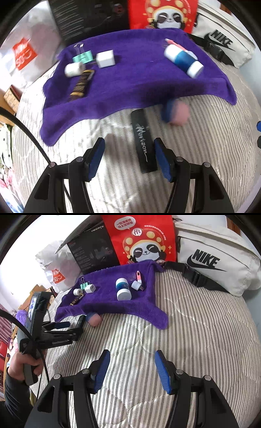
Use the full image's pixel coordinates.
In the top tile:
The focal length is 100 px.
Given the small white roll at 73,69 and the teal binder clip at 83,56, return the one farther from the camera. The teal binder clip
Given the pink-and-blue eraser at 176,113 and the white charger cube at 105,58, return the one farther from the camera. The white charger cube
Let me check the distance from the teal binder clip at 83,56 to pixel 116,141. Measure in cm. Approx. 19.1 centimetres
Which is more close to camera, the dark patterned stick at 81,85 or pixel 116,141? Pixel 116,141
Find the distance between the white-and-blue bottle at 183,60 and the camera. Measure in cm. Approx. 14.1 centimetres
